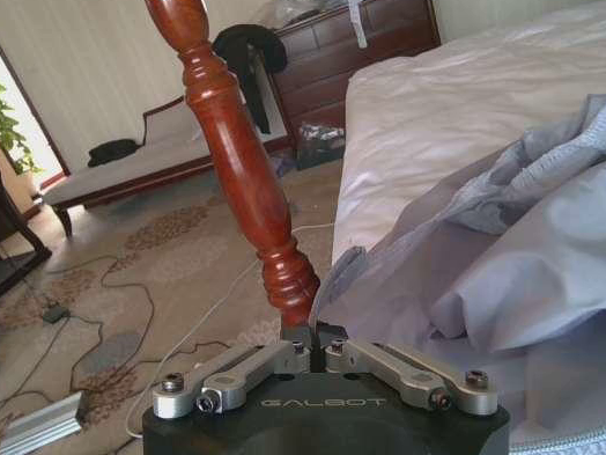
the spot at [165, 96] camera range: 3.79 meters
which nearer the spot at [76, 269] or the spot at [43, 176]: the spot at [76, 269]
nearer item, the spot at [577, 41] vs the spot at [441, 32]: the spot at [577, 41]
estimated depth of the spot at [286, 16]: 3.05 meters
